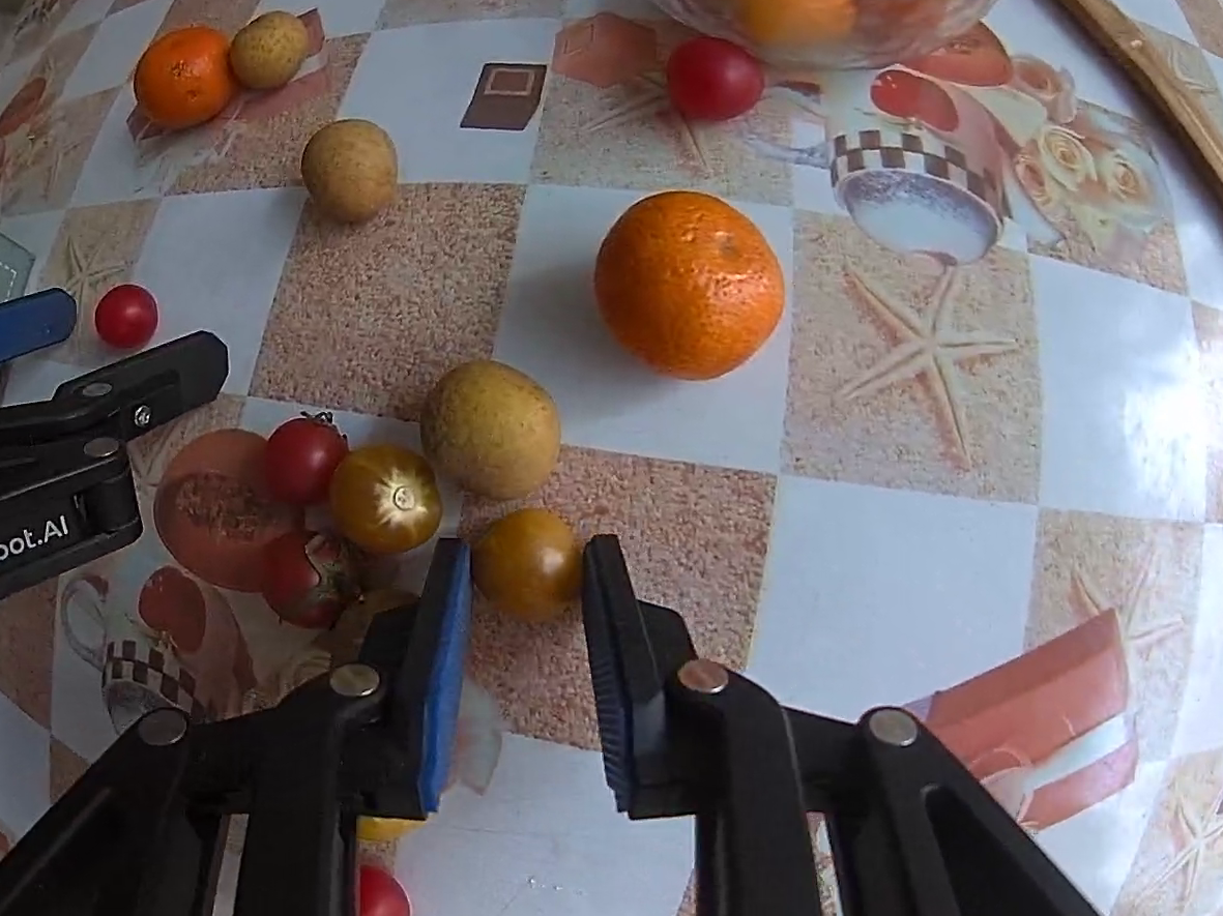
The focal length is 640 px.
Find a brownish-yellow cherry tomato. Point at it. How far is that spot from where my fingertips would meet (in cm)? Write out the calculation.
Where the fingertips would meet: pixel (528, 575), depth: about 12.9 cm
Brownish-yellow cherry tomato: pixel (526, 563), depth: about 11.5 cm
Forward = object depth - fingertip depth = 11.5 - 12.9 = -1.4 cm
Right of the fingertips: about -0.1 cm
Down from the fingertips: about -0.6 cm
Distance = sqrt(forward^2 + right^2 + down^2) = sqrt((-1.4)^2 + (-0.1)^2 + (-0.6)^2) = 1.5 cm
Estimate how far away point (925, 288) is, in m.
0.126
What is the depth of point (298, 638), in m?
0.139
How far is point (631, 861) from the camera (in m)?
0.110
